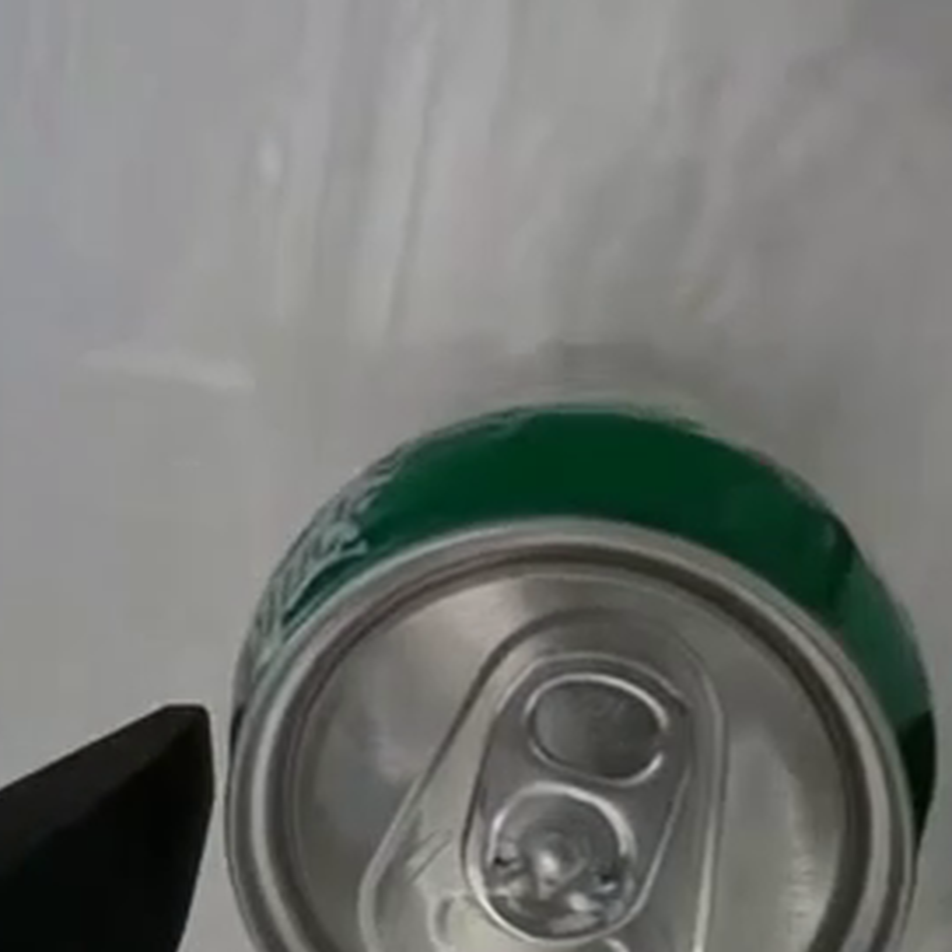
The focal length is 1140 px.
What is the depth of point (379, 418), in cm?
21.0
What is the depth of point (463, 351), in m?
0.205
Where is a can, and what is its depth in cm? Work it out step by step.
Location: (579, 792)
Opposite edges: (232, 771), (929, 771)
Size in the image = 929 - 232 = 697 px
Physical size ≈ 6.1 cm
Depth = focal length * physical size / size in the image = 1140 * 6.1 / 697 = 10.0 cm
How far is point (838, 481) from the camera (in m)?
0.202
